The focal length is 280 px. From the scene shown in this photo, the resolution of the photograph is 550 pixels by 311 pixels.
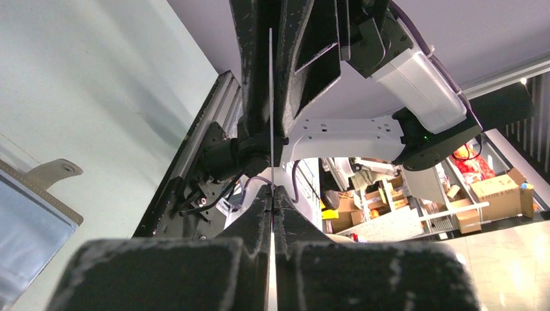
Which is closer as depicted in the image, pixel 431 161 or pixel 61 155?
pixel 61 155

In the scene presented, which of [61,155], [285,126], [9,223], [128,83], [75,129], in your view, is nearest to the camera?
[285,126]

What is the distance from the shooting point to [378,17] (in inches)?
9.98

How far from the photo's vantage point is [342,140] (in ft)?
1.377

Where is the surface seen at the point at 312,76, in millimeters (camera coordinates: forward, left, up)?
(183, -23, 52)

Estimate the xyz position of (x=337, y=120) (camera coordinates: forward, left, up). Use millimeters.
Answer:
(438, -95, 55)

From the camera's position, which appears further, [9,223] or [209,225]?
[209,225]

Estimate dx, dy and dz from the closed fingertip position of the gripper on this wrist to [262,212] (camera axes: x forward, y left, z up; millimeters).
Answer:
(-47, 4, -2)

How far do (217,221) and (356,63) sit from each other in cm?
32.6

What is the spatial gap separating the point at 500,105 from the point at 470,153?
402.5 centimetres

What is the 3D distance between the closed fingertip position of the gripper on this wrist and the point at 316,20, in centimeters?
10.8

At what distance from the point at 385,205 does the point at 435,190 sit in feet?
11.173

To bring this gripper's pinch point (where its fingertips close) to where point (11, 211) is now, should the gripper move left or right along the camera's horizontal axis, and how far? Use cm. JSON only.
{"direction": "left", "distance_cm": 20.7}

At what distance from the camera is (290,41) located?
142 mm

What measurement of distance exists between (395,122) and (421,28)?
29.9 centimetres

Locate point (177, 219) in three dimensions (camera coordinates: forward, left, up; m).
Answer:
(0.386, 0.138, -0.088)

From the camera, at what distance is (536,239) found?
10.950ft

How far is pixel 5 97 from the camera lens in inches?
9.99

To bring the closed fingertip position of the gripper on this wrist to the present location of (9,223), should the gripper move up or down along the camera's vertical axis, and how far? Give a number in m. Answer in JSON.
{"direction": "down", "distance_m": 0.034}

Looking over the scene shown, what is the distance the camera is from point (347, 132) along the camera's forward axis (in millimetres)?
425

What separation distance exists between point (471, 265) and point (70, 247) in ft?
14.535

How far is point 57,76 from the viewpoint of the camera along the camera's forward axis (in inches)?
11.96

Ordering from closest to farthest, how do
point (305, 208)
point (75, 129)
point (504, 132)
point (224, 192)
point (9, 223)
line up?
1. point (9, 223)
2. point (75, 129)
3. point (224, 192)
4. point (305, 208)
5. point (504, 132)

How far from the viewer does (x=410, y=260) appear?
0.033m

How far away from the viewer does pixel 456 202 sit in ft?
12.149

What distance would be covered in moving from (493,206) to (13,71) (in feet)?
14.569

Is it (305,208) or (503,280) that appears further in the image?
(503,280)
